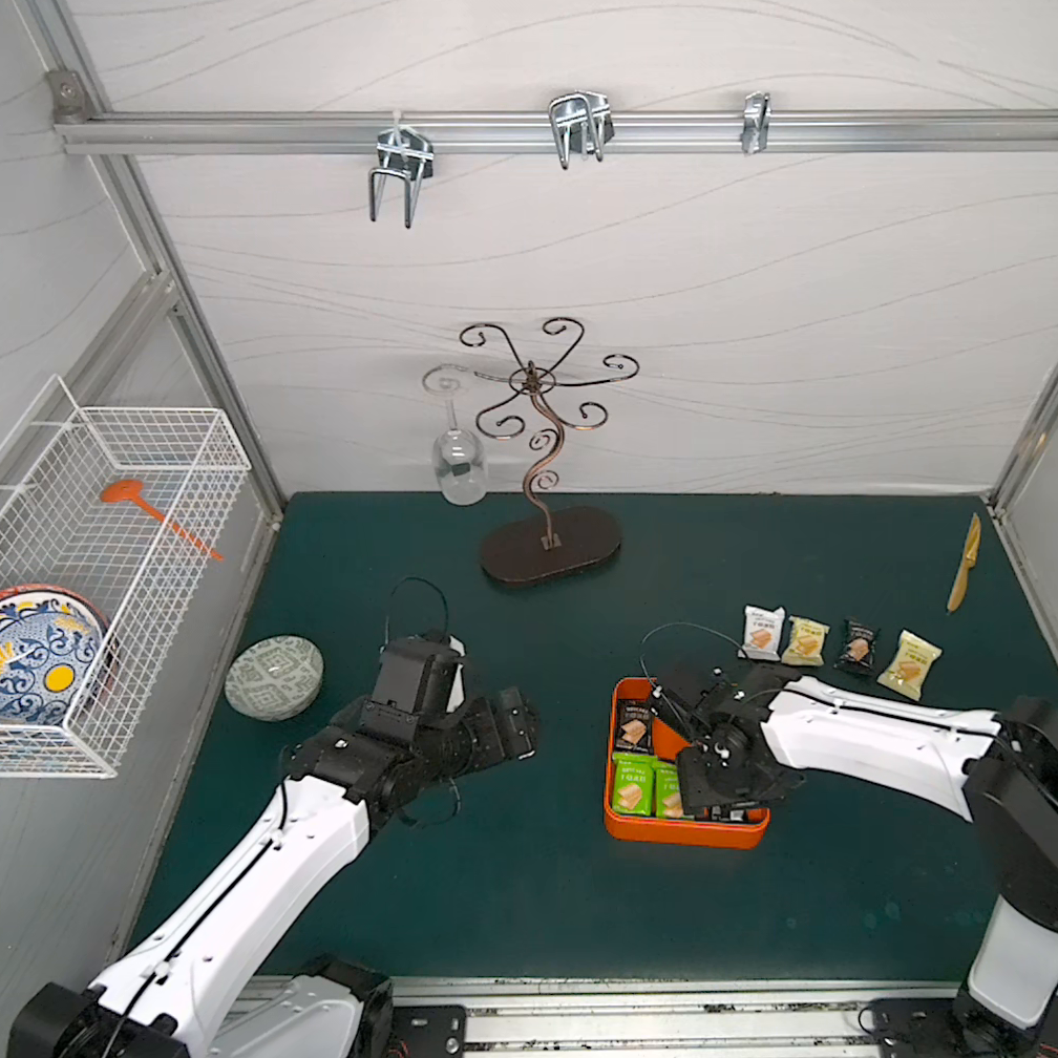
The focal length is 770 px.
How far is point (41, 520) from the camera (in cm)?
71.9
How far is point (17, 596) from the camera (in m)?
0.611
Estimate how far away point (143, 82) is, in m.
0.811
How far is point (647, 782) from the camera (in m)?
0.901
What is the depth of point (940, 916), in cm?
83.2
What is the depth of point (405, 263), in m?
0.968
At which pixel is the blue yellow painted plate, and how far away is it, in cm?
(27, 655), 63.3 cm
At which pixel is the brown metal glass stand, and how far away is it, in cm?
(537, 552), 114.9 cm
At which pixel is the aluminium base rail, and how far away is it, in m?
(843, 1037), 0.764 m
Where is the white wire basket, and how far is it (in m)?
(37, 616), 0.624 m
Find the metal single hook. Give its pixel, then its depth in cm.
(756, 130), 79.8 cm
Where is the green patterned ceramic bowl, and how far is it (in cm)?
(273, 678), 100.2 cm
